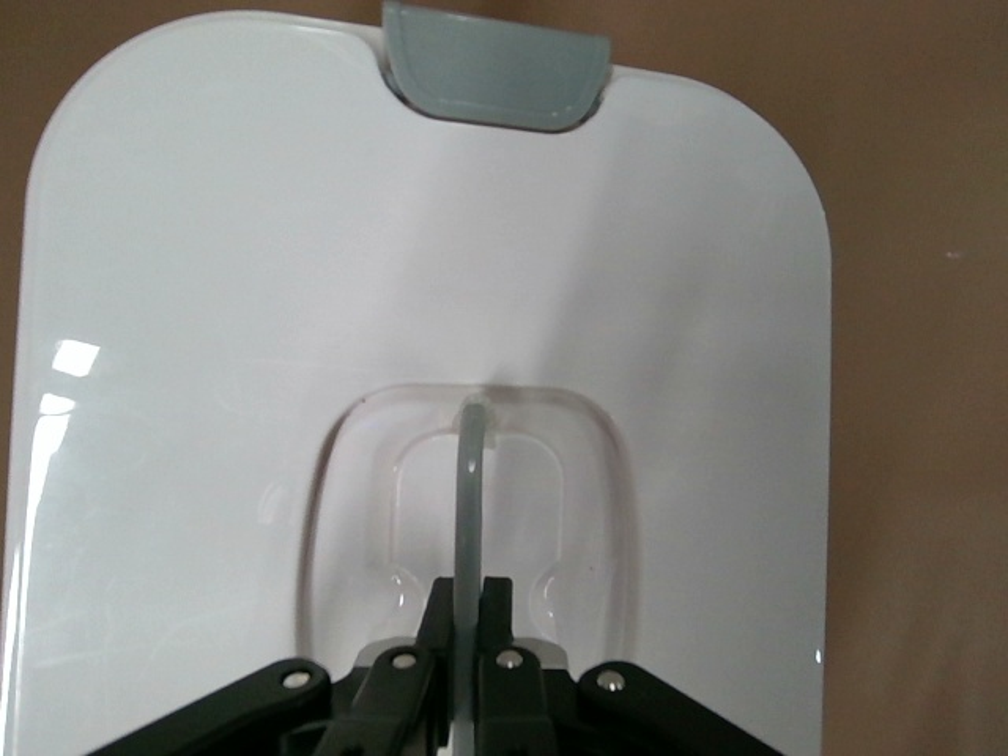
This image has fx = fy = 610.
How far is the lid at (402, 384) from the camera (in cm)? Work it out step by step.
Actual span ≈ 23.3 cm
Edge pixels: (14, 384), (829, 384)
Span in pixels = 829 - 14 = 815 px
Distance = focal length · actual span / span in pixels = 610 · 23.3 / 815 = 17.4 cm
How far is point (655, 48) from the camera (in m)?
0.403
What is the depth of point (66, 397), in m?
0.159
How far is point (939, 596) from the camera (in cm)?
44.3
